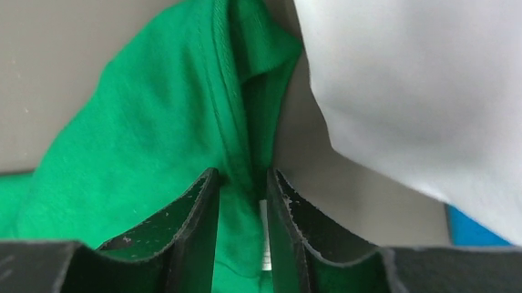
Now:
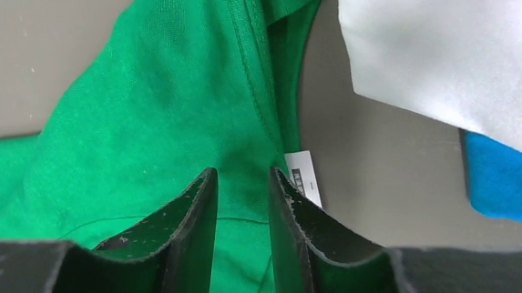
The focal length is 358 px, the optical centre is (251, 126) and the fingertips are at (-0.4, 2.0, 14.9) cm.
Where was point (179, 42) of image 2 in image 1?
[160, 94]
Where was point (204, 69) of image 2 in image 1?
[185, 120]
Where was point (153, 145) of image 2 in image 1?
[141, 187]
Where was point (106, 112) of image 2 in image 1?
[93, 159]
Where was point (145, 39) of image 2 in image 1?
[129, 90]
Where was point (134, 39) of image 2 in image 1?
[118, 90]
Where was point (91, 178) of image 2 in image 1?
[82, 218]
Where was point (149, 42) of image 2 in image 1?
[133, 93]
